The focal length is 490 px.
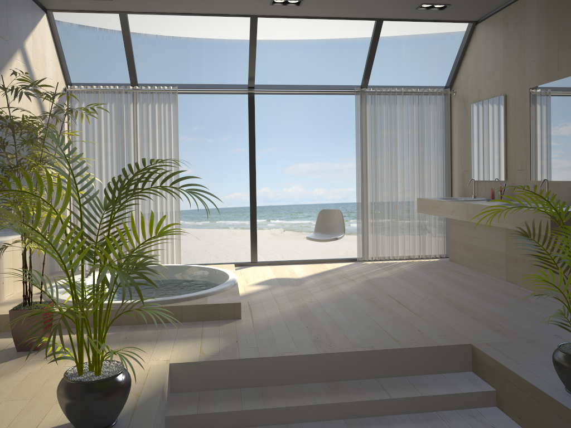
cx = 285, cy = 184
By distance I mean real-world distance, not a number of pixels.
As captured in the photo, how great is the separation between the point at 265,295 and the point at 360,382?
5.30 feet

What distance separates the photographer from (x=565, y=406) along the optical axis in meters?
2.23

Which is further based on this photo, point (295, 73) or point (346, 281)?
point (295, 73)

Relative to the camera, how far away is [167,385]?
2.70m

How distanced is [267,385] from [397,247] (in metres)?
3.45

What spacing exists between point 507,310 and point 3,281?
12.8 feet

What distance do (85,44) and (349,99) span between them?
820cm

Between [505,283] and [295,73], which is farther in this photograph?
[295,73]

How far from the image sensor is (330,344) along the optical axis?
122 inches

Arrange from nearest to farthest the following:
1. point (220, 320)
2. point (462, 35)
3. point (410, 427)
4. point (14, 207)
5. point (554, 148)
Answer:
point (14, 207)
point (410, 427)
point (220, 320)
point (554, 148)
point (462, 35)

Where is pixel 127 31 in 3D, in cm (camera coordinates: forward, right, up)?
(517, -165, 160)

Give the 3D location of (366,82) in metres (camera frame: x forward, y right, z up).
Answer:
(5.95, 0.97, 1.23)

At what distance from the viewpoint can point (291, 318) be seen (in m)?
3.68

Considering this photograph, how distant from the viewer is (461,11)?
16.9 feet

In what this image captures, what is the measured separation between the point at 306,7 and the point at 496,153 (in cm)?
246

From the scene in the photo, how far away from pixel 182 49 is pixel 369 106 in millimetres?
11119

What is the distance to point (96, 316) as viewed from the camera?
203cm

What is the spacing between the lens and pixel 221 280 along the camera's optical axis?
187 inches

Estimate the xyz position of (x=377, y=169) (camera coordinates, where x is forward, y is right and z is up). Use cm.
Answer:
(593, 110, 18)

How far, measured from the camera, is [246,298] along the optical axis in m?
4.29

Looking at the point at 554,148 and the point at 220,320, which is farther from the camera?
the point at 554,148

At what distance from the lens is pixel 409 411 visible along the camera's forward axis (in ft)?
8.94

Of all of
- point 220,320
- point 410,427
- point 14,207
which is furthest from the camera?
point 220,320
